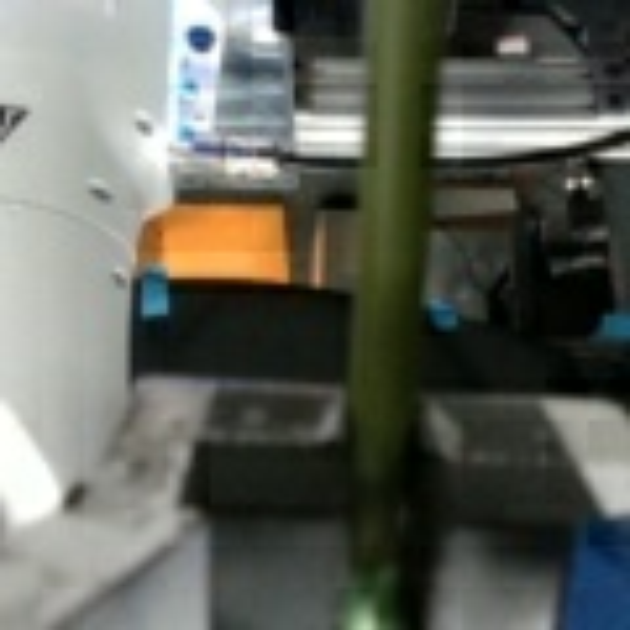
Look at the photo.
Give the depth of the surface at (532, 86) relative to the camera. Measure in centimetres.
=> ~57.1 centimetres
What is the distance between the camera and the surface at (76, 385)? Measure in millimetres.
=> ~332 millimetres
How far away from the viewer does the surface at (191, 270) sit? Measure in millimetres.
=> ~2275 millimetres
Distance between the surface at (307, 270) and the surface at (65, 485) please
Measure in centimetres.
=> ~201.7 centimetres
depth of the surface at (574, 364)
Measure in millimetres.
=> ~1143 millimetres
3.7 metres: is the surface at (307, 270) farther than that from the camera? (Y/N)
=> N
